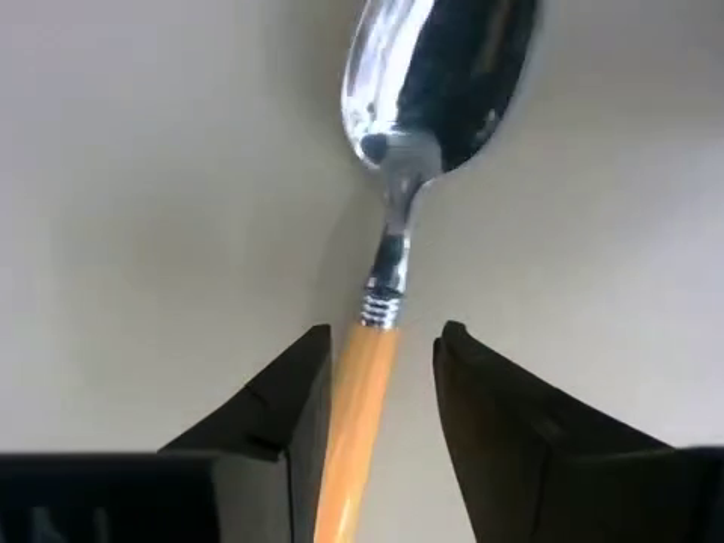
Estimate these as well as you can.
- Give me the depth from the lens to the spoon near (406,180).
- The camera is 12.3 centimeters from the spoon near (406,180).
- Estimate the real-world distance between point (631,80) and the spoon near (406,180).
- It's about 6.4 centimeters.
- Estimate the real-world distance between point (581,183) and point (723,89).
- ~4.4 centimeters
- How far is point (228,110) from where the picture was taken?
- Roughly 11.6 centimeters from the viewpoint.
